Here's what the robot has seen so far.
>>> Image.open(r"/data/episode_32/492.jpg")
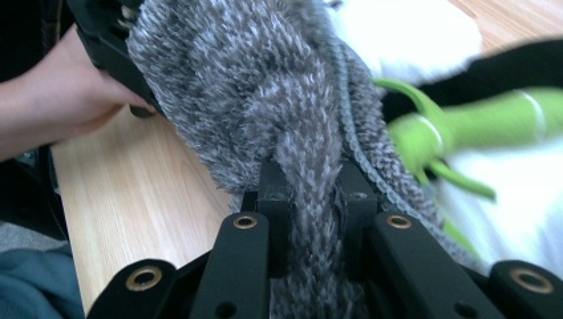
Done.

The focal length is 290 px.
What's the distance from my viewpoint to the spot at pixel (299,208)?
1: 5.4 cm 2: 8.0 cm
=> 2
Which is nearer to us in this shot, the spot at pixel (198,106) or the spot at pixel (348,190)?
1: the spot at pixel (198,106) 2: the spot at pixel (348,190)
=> 2
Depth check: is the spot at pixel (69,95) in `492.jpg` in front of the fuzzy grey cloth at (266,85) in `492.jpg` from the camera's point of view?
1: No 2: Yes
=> 1
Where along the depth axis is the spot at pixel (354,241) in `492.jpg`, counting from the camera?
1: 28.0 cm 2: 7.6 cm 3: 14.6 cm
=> 2
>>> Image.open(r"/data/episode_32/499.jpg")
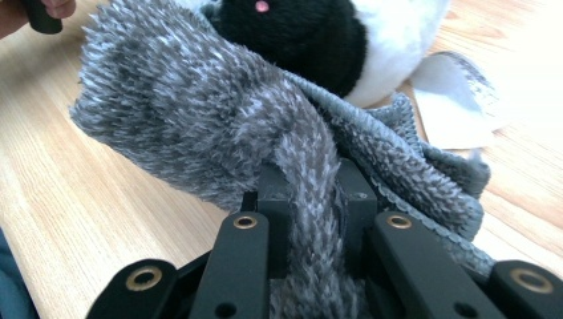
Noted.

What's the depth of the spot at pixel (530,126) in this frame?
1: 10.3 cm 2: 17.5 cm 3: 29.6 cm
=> 2
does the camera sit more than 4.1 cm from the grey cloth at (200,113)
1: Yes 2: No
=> 1
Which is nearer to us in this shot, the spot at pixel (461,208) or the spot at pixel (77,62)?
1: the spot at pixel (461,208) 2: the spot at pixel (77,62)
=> 1
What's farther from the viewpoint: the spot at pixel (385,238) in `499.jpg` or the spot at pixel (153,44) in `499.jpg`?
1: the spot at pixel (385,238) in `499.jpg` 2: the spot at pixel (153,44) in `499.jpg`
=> 2
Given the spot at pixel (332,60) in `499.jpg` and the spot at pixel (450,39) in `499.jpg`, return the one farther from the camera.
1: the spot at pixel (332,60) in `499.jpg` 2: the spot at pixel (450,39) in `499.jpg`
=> 2
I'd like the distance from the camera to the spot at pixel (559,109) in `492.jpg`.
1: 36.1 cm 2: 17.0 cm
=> 2
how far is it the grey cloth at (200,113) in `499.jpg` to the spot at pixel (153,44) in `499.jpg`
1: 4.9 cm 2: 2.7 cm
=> 2
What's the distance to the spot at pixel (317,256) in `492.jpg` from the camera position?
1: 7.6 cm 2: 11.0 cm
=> 1
